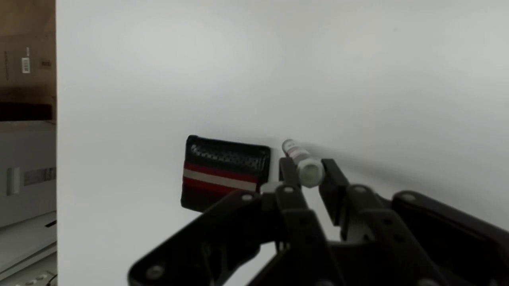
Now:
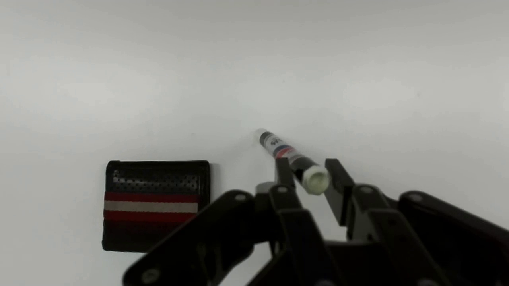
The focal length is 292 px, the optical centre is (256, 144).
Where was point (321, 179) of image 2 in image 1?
moved
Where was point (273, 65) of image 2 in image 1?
[342, 59]
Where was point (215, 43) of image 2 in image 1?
[287, 33]
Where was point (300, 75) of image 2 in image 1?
[369, 72]
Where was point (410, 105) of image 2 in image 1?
[491, 116]
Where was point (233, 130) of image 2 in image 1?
[294, 120]
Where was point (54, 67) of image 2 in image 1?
[149, 48]
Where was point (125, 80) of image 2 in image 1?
[204, 64]
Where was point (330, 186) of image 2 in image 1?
on the gripper
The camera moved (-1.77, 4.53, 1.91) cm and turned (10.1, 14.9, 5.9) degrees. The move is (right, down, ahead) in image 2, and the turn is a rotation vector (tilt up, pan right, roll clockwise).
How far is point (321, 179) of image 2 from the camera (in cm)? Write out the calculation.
In image 1: it moved, so can't triangulate
Depth ≈ 16.0 cm
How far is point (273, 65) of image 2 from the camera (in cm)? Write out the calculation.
In image 1: (342, 59)
Lens distortion: small
Corrected for the turn = (342, 59) rotated by (-10.1, -14.9, -5.9) degrees = (256, 111)
Shift in y = 111 − 65 = 46 px
Pixels from centre = 111 − 144 = -33 px
Depth = (focal length × move down − pixels from centre × move ahead) ÷ shift = (292 × 4.53 − (-33) × 1.91) ÷ 46 = (1322.76 − (-63.03)) ÷ 46 = 1385.79 ÷ 46 = 30.1 cm
